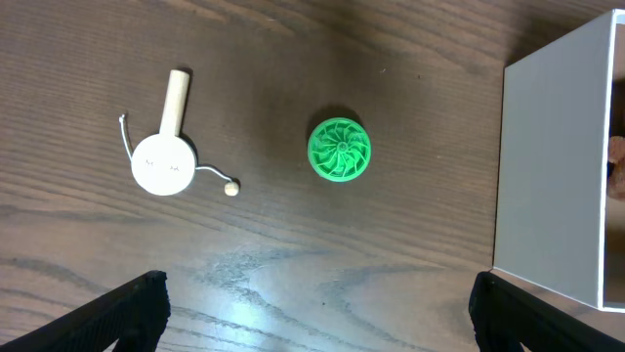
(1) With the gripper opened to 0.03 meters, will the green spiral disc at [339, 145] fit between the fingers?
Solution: no
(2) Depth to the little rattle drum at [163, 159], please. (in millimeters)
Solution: I'd estimate 258 millimeters.
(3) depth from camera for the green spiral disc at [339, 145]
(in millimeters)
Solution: It's about 252 millimeters away.
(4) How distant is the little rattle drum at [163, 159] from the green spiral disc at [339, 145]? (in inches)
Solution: They're about 5.7 inches apart.
